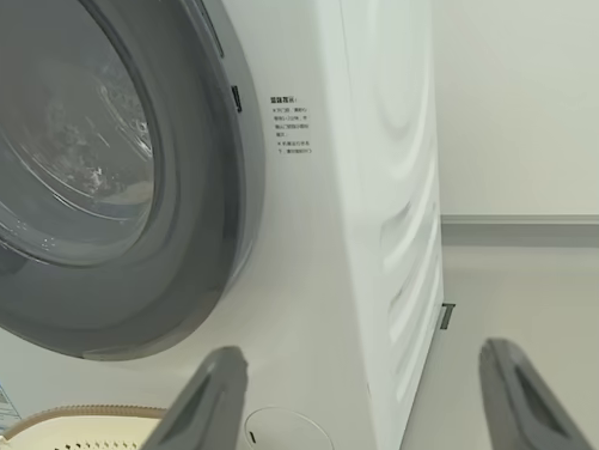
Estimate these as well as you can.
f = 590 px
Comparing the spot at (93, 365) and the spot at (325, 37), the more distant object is the spot at (93, 365).
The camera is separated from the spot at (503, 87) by 101.9cm.
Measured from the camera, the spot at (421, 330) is 80.5cm away.
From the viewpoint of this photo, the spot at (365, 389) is 58.2cm away.
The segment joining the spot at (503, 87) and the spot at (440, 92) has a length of 10.9cm.
